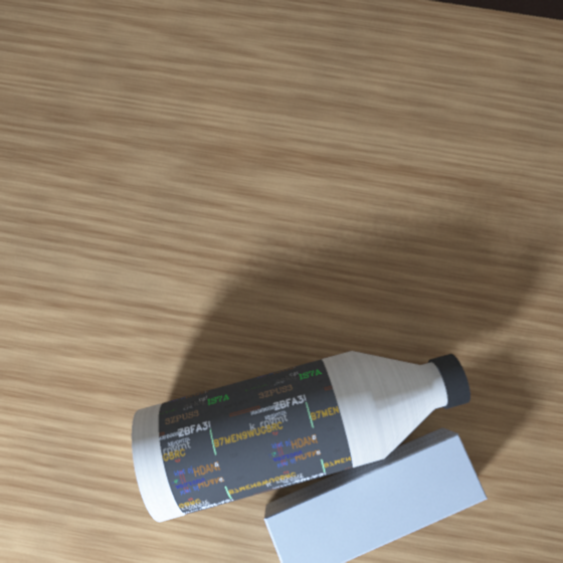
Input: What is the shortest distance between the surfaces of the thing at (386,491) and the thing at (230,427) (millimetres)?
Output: 4
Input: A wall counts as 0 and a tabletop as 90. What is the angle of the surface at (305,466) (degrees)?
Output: 48
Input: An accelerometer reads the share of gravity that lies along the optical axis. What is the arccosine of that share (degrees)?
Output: 9
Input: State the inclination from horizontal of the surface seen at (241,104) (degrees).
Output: 0
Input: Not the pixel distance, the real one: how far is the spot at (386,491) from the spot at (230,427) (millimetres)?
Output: 99
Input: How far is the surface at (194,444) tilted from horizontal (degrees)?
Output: 11
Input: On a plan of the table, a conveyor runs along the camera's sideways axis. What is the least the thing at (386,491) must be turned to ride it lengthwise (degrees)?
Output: 23
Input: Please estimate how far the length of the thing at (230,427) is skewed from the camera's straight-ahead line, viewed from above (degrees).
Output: 78
